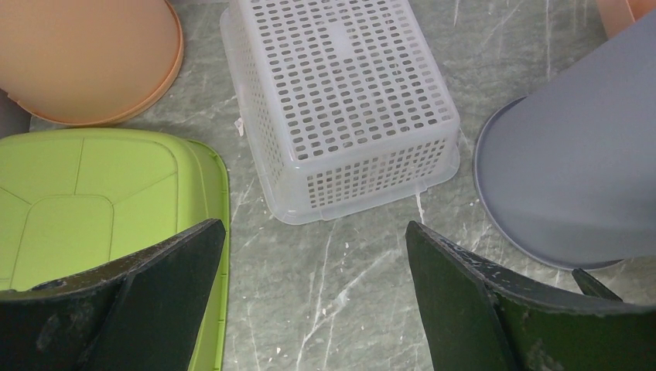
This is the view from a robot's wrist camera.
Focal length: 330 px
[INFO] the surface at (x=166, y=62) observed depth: 17 in
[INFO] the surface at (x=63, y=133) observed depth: 14 in
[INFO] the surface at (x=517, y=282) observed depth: 3 in
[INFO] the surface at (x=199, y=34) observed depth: 19 in
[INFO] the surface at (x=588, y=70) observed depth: 12 in
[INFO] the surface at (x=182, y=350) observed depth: 4 in
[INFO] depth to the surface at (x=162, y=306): 4 in
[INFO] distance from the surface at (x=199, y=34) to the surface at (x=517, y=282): 21 in
